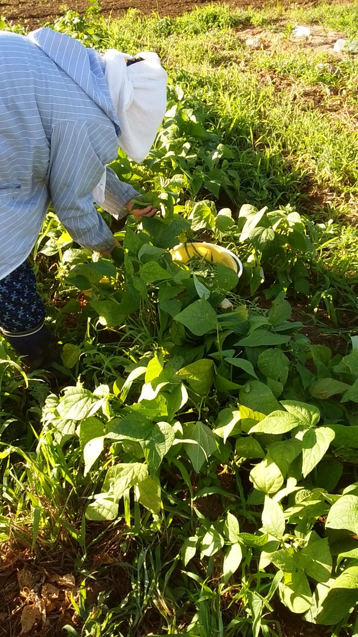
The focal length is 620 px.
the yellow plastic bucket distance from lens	2.02 m
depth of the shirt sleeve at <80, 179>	1.57 m
